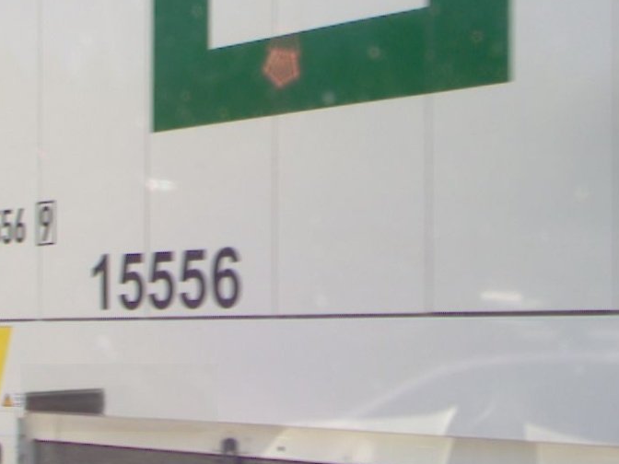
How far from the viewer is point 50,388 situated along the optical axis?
2570 millimetres

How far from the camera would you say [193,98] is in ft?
7.98

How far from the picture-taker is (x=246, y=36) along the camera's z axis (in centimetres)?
238

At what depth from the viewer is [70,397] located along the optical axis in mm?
2525

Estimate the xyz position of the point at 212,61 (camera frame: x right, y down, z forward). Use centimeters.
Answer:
(-26, -42, 240)

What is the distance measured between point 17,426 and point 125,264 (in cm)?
62

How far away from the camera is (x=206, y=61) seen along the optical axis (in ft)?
7.92

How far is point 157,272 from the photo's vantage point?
2.43 meters

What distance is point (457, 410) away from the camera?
203cm

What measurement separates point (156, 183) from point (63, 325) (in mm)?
501

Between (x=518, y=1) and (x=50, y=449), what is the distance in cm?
172

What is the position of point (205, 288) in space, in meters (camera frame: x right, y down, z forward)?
(-0.28, 0.14, 2.37)

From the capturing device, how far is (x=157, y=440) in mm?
2378

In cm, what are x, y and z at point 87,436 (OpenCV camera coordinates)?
(-63, 56, 248)

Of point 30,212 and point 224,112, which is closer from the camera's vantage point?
point 224,112

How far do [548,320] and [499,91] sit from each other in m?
0.49

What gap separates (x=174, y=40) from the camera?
2478 millimetres

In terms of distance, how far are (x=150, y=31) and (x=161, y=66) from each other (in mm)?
108

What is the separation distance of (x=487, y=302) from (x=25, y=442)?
57.1 inches
